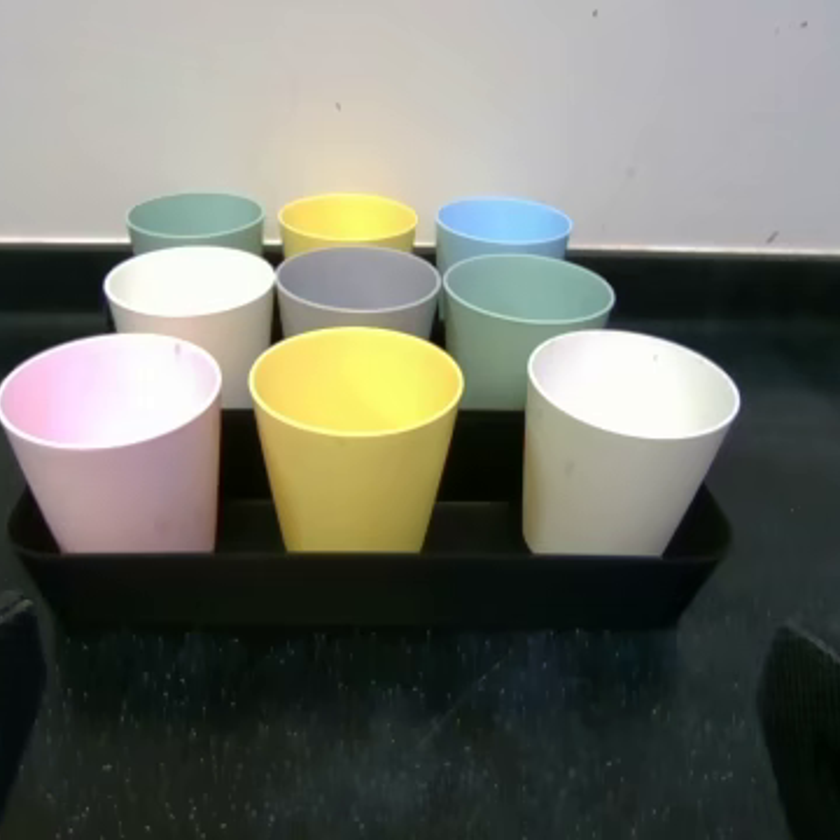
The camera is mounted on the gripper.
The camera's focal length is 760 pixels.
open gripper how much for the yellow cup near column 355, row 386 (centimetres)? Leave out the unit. 6.7
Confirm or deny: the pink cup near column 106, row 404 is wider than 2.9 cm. Yes.
